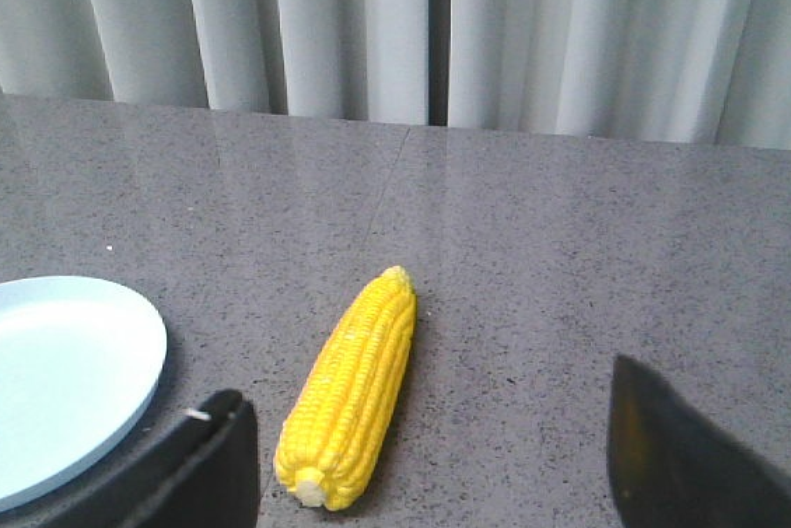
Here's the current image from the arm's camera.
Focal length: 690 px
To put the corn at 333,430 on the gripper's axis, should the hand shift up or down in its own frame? Down
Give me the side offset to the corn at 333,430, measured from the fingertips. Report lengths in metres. Left: 0.048 metres
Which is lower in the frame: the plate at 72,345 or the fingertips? The fingertips
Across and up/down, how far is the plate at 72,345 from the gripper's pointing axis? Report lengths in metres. Left: 0.229 metres, down: 0.144 metres
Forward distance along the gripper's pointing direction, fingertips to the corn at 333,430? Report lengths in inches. 7.2 inches
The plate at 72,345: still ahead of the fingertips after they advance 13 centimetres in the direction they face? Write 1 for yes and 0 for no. 1
